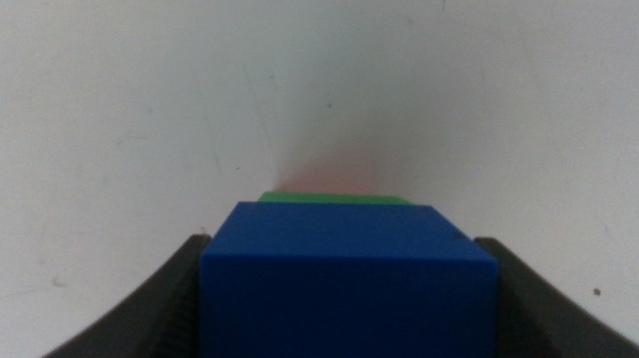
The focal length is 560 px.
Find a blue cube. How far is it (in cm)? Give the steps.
Position in the image: (338, 279)
Edge pixels: (200, 280), (496, 280)
Apparent size = 496 − 200 = 296 px
Physical size ≈ 5.3 cm
Depth = focal length × physical size / apparent size = 560 × 5.3 / 296 = 10.0 cm
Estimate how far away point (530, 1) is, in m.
0.268
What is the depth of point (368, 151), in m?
0.255
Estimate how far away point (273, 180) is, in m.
0.251
